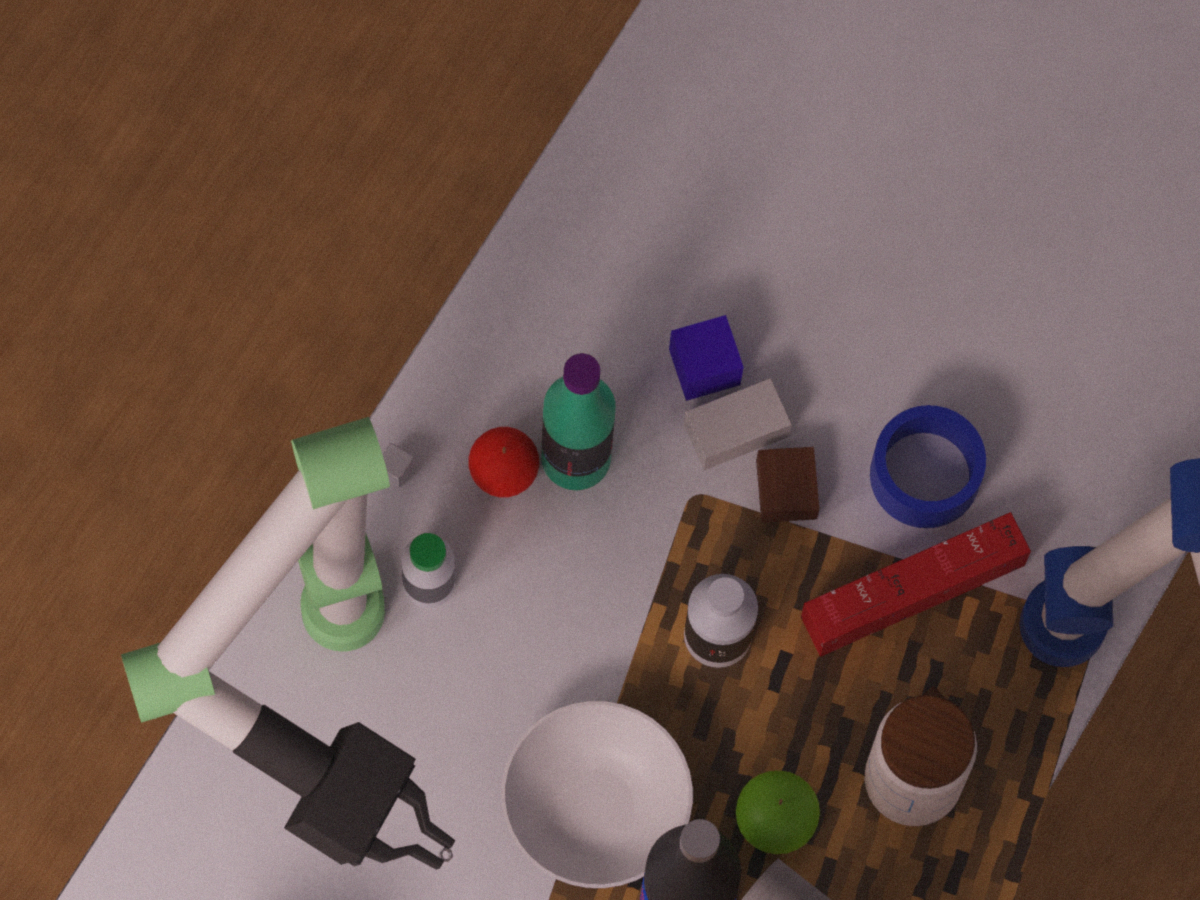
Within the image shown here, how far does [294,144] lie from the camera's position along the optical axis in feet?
15.87

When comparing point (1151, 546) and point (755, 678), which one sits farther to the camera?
point (755, 678)

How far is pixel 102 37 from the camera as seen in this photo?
487.0 centimetres

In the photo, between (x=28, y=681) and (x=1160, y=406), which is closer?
(x=1160, y=406)

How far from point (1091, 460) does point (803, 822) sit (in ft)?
1.39

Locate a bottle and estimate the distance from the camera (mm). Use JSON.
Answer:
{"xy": [428, 570], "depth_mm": 3741}

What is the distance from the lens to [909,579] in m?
3.79

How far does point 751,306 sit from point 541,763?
1.477 feet

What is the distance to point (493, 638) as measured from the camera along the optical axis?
3.82 m

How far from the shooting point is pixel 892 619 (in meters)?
3.81

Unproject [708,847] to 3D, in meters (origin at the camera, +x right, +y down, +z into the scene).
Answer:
(0.083, 0.305, 3.460)

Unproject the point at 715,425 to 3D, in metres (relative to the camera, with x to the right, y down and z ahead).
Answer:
(0.098, -0.021, 3.843)

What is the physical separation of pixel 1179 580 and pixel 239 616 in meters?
1.65

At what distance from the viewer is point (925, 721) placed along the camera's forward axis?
3662 mm

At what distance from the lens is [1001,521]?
3812mm

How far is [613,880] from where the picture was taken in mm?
3719

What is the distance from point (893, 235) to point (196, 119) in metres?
1.15

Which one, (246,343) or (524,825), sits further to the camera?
(246,343)
